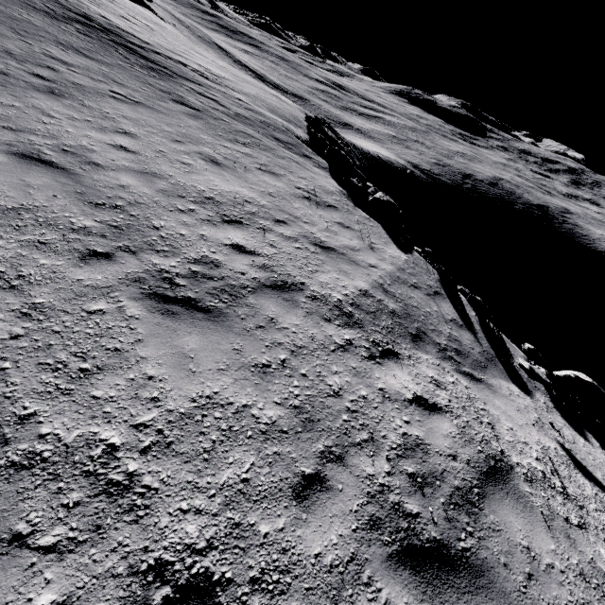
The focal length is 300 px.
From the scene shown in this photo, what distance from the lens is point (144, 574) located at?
2.20 metres

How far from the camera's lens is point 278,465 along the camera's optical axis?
3.10m

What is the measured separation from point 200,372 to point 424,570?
3.00 meters

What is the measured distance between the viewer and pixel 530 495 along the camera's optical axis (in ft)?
13.0

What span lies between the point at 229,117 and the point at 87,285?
11480mm

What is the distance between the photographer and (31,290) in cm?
355

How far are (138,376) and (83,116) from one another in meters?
7.73

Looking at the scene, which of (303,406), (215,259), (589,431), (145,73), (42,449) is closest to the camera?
(42,449)

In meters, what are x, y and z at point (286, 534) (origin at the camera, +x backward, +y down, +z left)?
(-2.69, 2.07, 0.14)

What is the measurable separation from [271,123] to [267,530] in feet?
53.8

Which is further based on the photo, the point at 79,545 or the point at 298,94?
the point at 298,94

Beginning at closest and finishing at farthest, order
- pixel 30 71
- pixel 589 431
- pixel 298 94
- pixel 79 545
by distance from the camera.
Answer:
pixel 79 545, pixel 589 431, pixel 30 71, pixel 298 94

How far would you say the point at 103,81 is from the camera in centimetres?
984

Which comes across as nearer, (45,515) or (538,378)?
(45,515)

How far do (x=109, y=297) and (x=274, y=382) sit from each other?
2380 mm

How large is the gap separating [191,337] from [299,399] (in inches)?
62.3

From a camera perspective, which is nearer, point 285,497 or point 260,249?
point 285,497

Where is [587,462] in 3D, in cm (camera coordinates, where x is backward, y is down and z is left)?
(-572, 303, -539)

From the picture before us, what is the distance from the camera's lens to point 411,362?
5.46 m

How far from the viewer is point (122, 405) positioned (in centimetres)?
299

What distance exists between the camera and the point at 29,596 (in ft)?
6.41

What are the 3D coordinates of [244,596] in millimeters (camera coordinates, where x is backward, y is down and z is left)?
(-2309, 2240, 444)

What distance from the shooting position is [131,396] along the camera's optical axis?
3080 millimetres
